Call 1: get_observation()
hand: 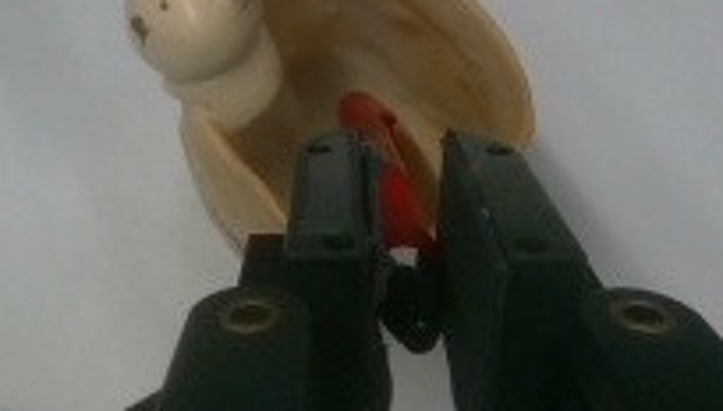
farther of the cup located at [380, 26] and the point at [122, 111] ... point at [122, 111]
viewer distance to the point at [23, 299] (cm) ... 21.7
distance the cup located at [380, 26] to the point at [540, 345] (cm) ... 13.3
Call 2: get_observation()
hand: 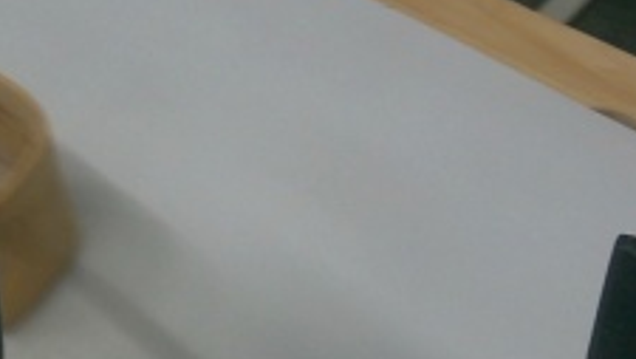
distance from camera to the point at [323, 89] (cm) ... 34.3
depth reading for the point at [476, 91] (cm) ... 36.3
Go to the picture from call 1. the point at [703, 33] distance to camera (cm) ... 25.9
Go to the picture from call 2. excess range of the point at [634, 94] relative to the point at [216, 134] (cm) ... 11.0
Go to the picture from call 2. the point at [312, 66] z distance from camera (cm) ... 35.3
